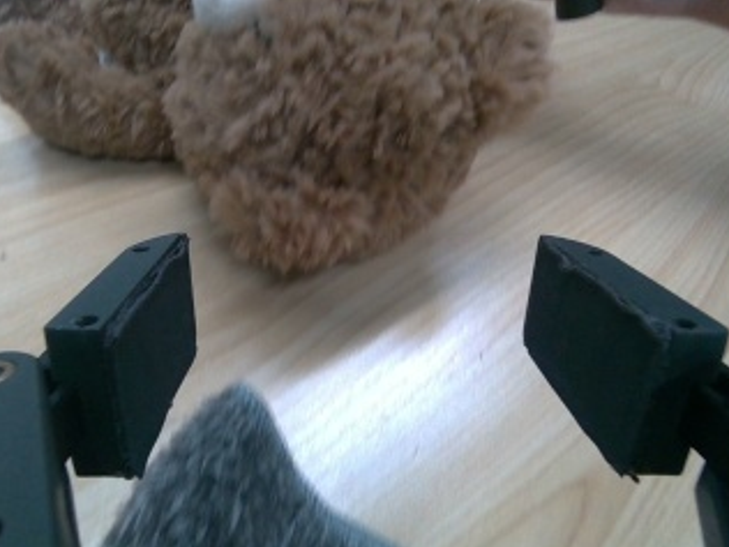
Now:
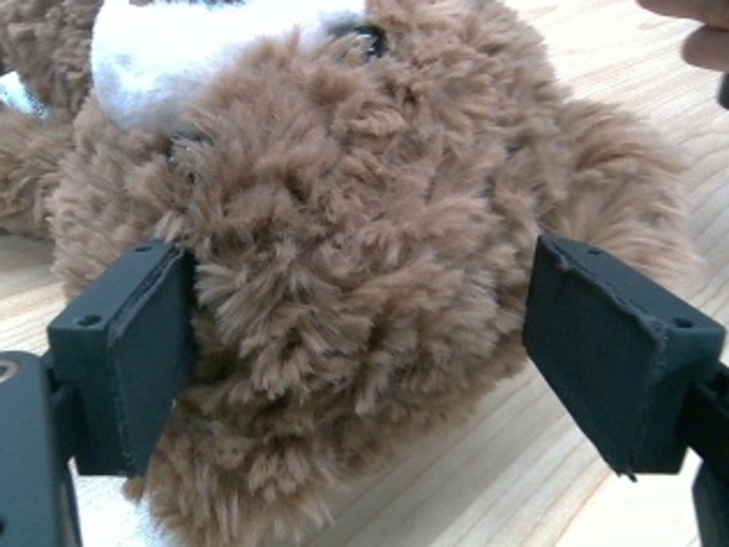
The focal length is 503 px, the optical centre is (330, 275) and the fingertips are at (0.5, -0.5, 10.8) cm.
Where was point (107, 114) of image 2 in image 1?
[209, 23]
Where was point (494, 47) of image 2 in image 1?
out of view
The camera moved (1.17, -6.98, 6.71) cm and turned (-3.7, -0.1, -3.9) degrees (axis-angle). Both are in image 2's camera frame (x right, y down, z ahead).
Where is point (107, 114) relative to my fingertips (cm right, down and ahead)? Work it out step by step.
Same point in image 1: (209, 23)
Lens distortion: small
With the camera's turn undone = (209, 23) rotated by (3.7, 0.1, 3.9) degrees = (225, -27)
Shift in y = -27 − 114 = -141 px
Pixels from centre = -27 − 275 = -302 px
Depth = (focal length × move down − pixels from centre × move ahead) / shift = (503 × (-6.98) − (-302) × 6.71) / (-141) = (-3510.94 − (-2026.42)) / (-141) = -1484.52 / (-141) = 10.5 cm
Right of the camera = (x − centre x) × depth / focal length = (107 − 330) × 10.5 / 503 = -4.7 cm
Down from the camera = (y − centre y) × depth / focal length = (114 − 275) × 10.5 / 503 = -3.4 cm
From the fingertips = (right, down, depth) − fingertips = (-4.7, -3.4, 10.5) − (0.5, -0.5, 10.8) = (-5.2, -2.9, -0.3) cm
Between the fingers? no
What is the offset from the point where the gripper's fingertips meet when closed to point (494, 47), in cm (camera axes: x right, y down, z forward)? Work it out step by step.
Same point in image 1: out of view, so can't triangulate
Depth ≈ 10.0 cm
Right of the camera = (x − centre x) × depth / focal length = (494 − 330) × 10.0 / 503 = 3.3 cm
Down from the camera = (y − centre y) × depth / focal length = (47 − 275) × 10.0 / 503 = -4.5 cm
From the fingertips = (right, down, depth) − fingertips = (3.3, -4.5, 10.0) − (0.5, -0.5, 10.8) = (2.8, -4.0, -0.8) cm
Between the fingers? no
